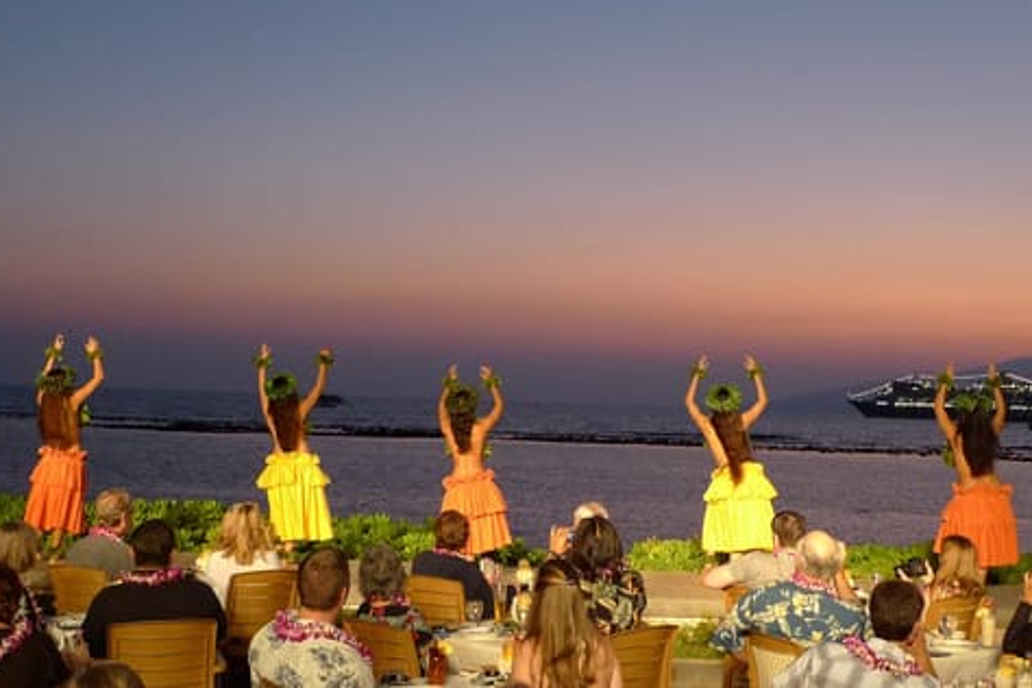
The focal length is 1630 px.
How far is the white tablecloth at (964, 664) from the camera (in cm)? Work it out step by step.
Edges: (930, 653), (999, 653)
True span ≈ 33.8 cm
Span in the image = 999 - 930 = 69 px
Depth = focal length × true span / span in the image = 1630 × 33.8 / 69 = 798.5 cm
